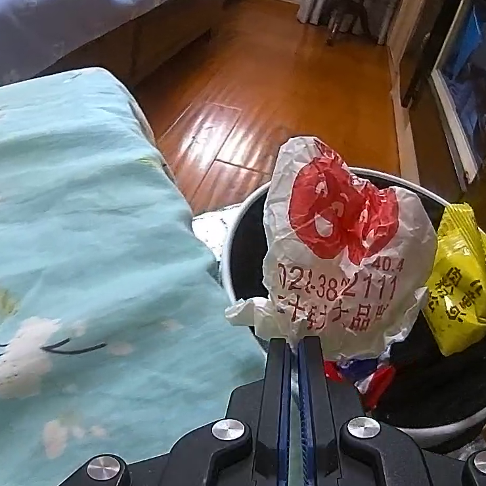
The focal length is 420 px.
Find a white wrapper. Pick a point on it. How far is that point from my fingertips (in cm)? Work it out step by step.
Where the fingertips would meet: pixel (296, 359), depth ≈ 13.1 cm
White wrapper: pixel (351, 254), depth ≈ 12.1 cm
Ahead = object depth - fingertip depth = 12.1 - 13.1 = -1.0 cm
Right of the fingertips ≈ 1.6 cm
Down from the fingertips ≈ -3.4 cm
Straight-line distance = √(ahead² + right² + down²) = √((-1.0)² + 1.6² + (-3.4)²) = 3.9 cm
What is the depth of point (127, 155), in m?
0.22
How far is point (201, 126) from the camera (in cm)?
113.1
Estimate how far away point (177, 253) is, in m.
0.19
